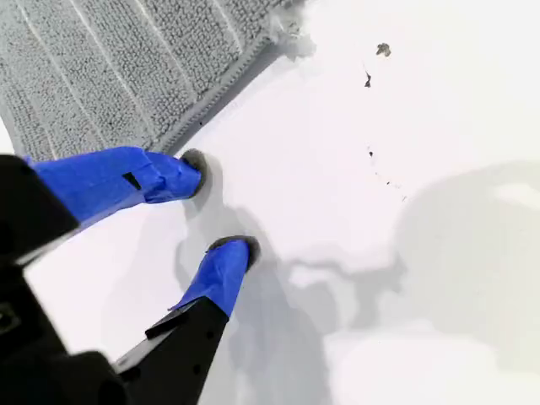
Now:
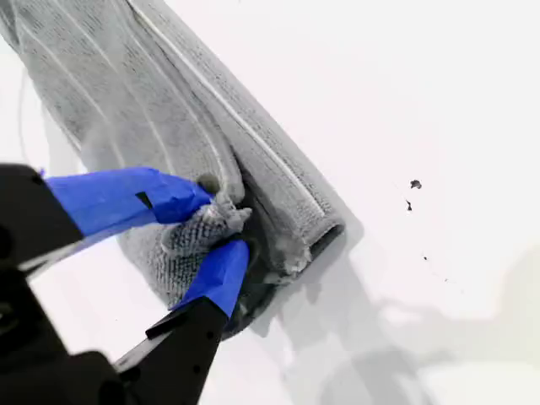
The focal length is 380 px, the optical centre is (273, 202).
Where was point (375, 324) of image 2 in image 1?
[297, 225]
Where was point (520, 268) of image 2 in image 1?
[483, 179]
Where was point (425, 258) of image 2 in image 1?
[372, 153]
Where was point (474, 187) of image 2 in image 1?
[458, 64]
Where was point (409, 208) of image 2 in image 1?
[368, 84]
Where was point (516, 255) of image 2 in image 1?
[484, 161]
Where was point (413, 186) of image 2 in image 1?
[379, 51]
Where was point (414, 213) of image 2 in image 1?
[373, 90]
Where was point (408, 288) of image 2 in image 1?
[344, 187]
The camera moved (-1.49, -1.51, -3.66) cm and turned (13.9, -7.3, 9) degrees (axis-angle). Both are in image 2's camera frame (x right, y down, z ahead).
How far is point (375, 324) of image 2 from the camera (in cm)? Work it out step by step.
Match in image 1: (297, 225)
Lens distortion: small
With the camera's turn undone = (297, 225) rotated by (-13.9, 7.3, -9) degrees = (360, 313)
Disparity in x = 360 - 375 = -15 px
Pixels from centre = 360 - 273 = 87 px
Depth = (focal length · move right - pixels from centre · move ahead) / disparity = (380 · (-1.49) - 87 · (-3.66)) / (-15) = (-566.2 - (-318.42)) / (-15) = -247.78 / (-15) = 16.5 cm
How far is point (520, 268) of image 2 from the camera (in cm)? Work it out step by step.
Match in image 1: (483, 179)
Lens distortion: small
With the camera's turn undone = (483, 179) rotated by (-13.9, 7.3, -9) degrees = (553, 234)
Disparity in y = 234 - 268 = -34 px
Pixels from centre = 234 - 202 = 32 px
Depth = (focal length · move down - pixels from centre · move ahead) / disparity = (380 · (-1.51) - 32 · (-3.66)) / (-34) = (-573.8 - (-117.12)) / (-34) = -456.68 / (-34) = 13.4 cm
